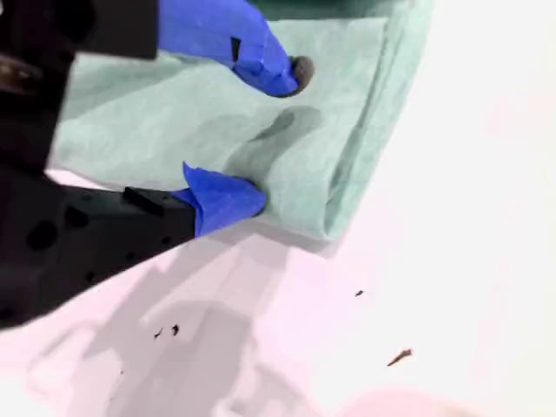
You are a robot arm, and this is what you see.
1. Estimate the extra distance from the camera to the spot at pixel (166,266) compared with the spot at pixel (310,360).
around 3 cm
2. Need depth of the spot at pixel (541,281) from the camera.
around 12 cm
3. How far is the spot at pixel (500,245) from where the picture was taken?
around 13 cm
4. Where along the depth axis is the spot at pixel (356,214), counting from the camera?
around 15 cm
